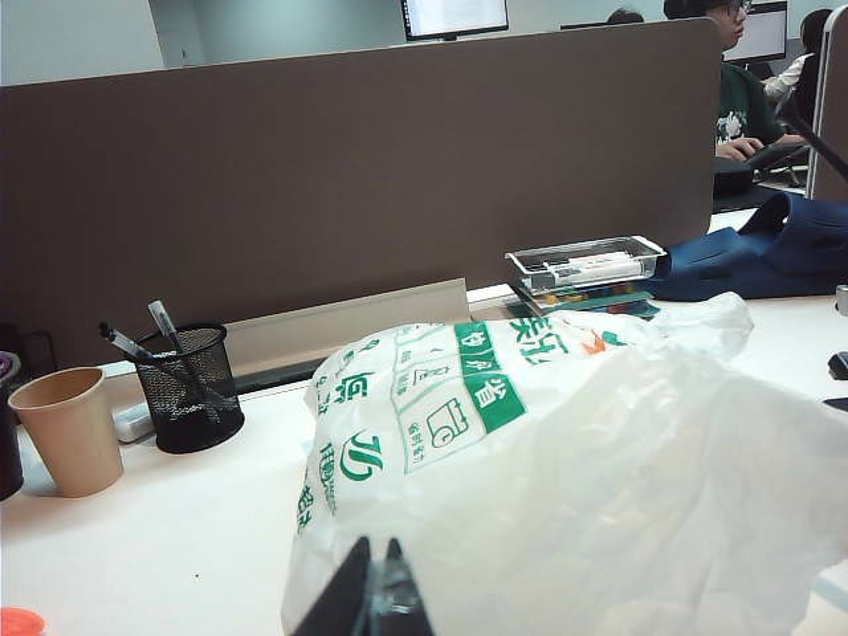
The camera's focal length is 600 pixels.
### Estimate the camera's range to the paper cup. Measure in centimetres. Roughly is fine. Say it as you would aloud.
Forty-nine centimetres.

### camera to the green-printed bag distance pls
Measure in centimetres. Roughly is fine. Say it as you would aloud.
Twenty-seven centimetres.

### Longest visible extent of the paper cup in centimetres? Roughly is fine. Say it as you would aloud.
Eleven centimetres.

